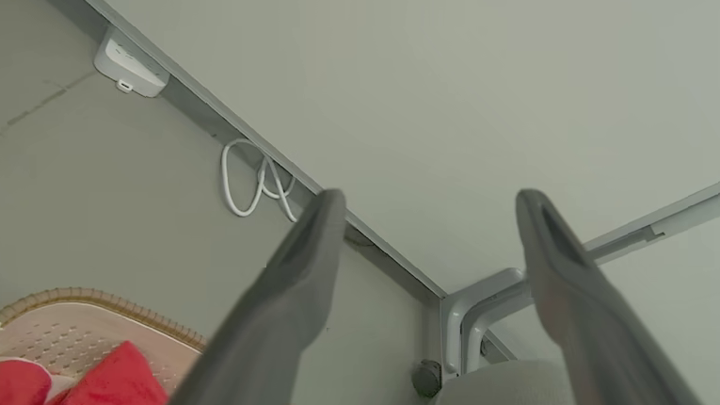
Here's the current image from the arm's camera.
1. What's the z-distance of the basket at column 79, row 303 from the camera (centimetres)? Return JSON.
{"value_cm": 41.8}
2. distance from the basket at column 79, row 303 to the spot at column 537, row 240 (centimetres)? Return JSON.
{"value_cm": 42.6}
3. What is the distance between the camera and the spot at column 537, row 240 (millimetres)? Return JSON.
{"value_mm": 86}
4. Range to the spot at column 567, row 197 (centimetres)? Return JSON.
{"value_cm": 74.7}
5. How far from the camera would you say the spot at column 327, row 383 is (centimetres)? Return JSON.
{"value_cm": 74.9}
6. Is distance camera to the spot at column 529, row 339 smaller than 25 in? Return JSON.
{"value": false}
